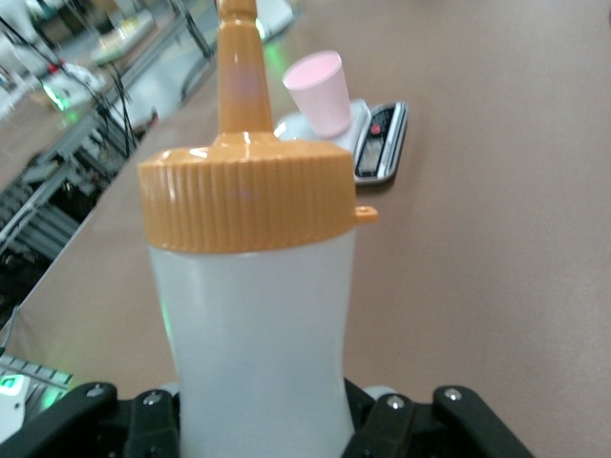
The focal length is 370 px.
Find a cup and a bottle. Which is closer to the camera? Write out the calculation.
Cup: at (315, 80), depth ≈ 45.0 cm
Bottle: at (253, 215), depth ≈ 7.2 cm
Depths: 7.2 < 45.0
Closer: bottle
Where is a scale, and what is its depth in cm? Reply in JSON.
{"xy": [374, 137], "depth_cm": 48.2}
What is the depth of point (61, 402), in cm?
9.6
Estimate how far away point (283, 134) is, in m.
0.551
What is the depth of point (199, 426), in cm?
9.3
